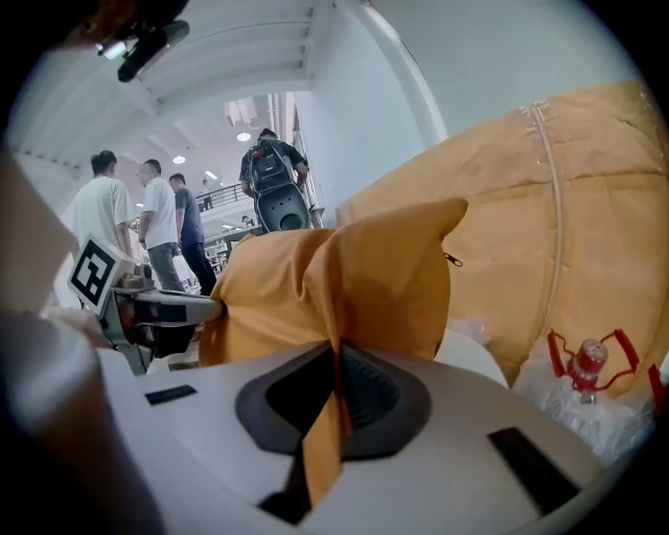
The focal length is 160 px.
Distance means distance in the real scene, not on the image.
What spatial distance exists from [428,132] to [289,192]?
0.885 metres

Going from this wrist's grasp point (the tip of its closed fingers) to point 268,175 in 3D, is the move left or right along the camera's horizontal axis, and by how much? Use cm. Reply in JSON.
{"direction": "left", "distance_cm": 47.4}

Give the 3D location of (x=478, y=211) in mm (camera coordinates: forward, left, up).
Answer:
(379, -449, 156)

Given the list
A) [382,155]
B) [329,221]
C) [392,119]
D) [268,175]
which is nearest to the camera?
[392,119]

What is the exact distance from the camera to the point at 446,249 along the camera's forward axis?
1.747 feet

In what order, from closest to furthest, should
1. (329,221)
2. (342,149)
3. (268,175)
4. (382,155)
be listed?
1. (382,155)
2. (268,175)
3. (342,149)
4. (329,221)

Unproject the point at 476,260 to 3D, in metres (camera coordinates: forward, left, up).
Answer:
(0.424, -0.474, 0.002)

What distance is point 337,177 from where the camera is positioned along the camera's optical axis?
4.825ft

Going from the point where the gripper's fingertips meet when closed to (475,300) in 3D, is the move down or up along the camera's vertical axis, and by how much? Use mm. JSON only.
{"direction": "down", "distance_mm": 88}

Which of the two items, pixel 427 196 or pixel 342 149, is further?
pixel 342 149

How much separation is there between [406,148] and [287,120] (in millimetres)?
5538

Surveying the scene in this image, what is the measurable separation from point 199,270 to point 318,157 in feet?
6.923

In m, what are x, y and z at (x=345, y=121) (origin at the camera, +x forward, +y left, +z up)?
(1.014, -0.086, 1.119)

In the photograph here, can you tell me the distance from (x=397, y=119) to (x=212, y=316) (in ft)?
3.191

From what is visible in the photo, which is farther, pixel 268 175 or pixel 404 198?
pixel 268 175

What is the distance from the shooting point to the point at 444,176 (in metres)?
0.452

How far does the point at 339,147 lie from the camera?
1.252 m

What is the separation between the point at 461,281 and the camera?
1.626 ft

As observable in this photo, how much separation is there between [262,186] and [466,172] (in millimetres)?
1154

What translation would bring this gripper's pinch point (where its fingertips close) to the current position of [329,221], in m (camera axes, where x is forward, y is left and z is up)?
(1.792, 0.054, 0.551)

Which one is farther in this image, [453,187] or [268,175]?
[268,175]

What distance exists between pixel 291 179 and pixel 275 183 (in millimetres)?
115

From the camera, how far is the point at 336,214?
64.34 inches

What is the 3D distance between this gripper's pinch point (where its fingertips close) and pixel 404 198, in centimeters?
75.1

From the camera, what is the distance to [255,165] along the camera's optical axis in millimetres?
1000

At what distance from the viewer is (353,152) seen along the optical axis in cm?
104.9

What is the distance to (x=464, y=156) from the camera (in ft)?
1.173
